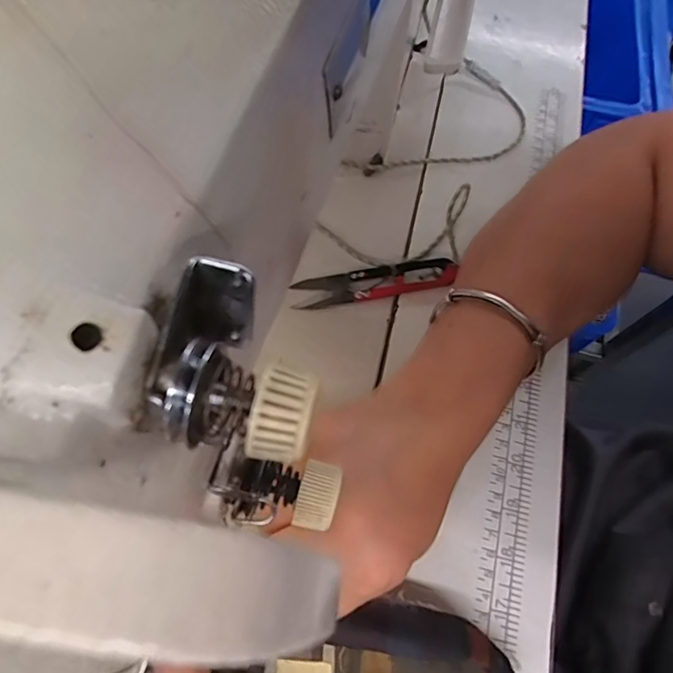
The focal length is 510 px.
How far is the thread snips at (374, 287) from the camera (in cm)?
32.9
